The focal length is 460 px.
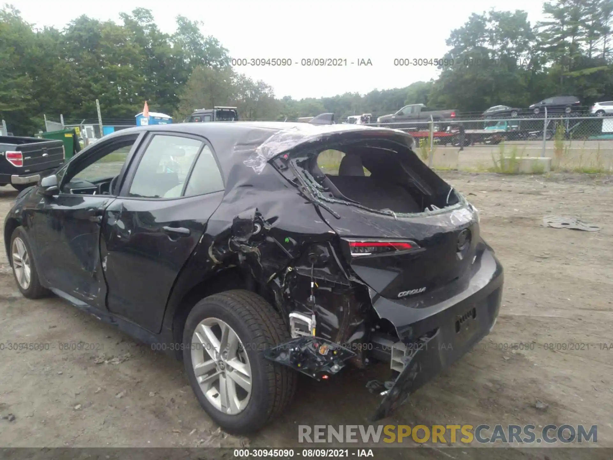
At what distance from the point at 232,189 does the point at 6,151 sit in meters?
9.91

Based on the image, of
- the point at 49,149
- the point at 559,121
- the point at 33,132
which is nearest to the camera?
the point at 49,149

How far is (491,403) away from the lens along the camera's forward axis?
2.87 m

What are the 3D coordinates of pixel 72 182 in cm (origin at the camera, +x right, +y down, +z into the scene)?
(-197, -40, 391)

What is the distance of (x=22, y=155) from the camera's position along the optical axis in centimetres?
1025

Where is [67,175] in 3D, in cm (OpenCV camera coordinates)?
(-201, -46, 391)

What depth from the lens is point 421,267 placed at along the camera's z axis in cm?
241

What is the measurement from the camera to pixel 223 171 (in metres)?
2.74

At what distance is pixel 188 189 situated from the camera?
114 inches

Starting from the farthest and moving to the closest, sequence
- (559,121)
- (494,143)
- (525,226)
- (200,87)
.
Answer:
1. (200,87)
2. (494,143)
3. (559,121)
4. (525,226)

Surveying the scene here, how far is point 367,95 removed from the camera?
41938 millimetres

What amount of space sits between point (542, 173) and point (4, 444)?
1271 cm

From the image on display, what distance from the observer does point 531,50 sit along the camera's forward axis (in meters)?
46.0

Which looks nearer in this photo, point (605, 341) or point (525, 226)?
point (605, 341)

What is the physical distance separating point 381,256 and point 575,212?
22.7ft

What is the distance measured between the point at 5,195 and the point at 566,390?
12.6 m

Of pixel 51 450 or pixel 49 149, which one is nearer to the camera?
pixel 51 450

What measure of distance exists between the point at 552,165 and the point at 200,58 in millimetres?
59344

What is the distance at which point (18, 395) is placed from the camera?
302 cm

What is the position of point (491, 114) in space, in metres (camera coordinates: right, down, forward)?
(12.37, -7.73, 30.94)

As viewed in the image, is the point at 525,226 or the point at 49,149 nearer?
the point at 525,226

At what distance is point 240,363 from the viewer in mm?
2539

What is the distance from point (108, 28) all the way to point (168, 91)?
9305 mm
